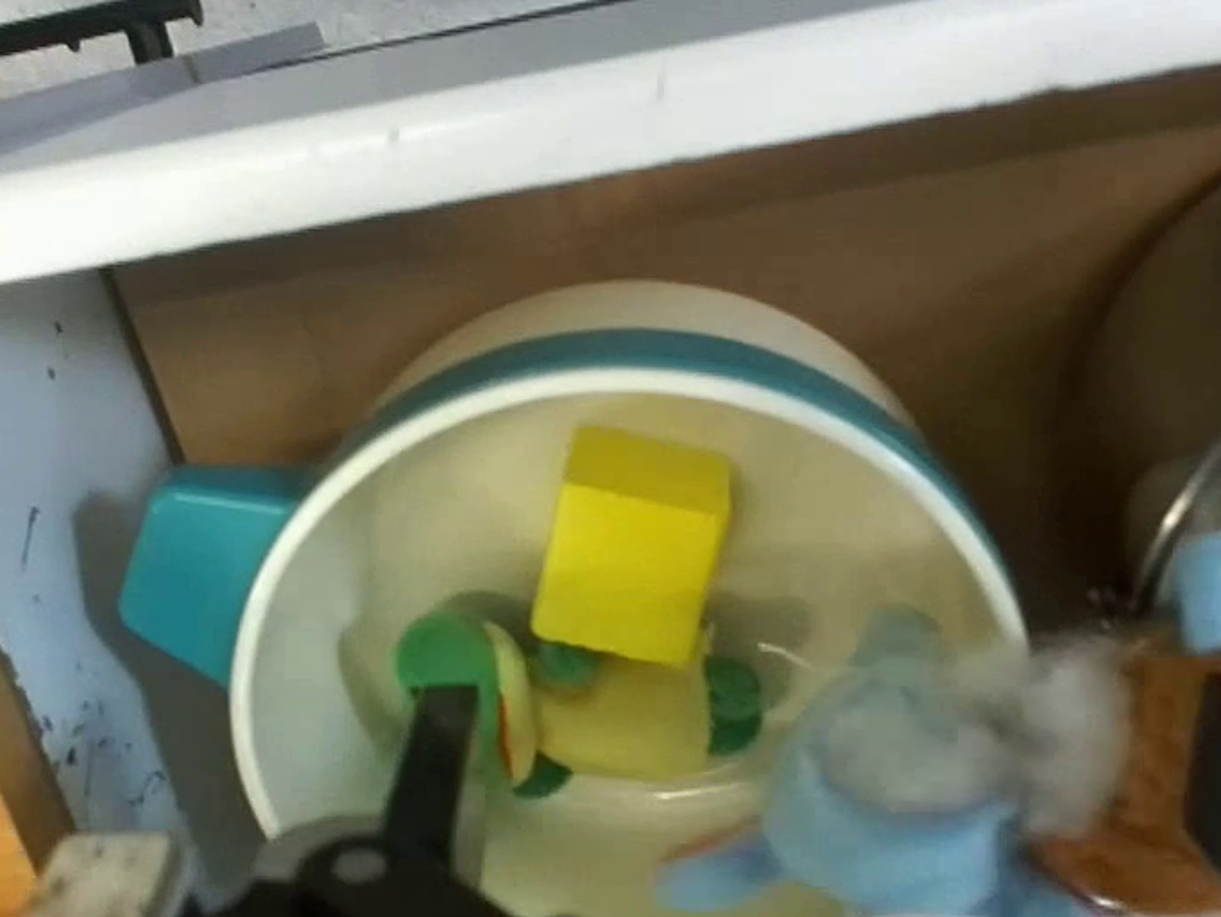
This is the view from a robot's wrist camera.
Input: Please work out how wide the yellow cube at (648, 489) is. (Unit: cm) Tell me briefly.
Output: Side to side, the width of the yellow cube at (648, 489) is about 2.8 centimeters.
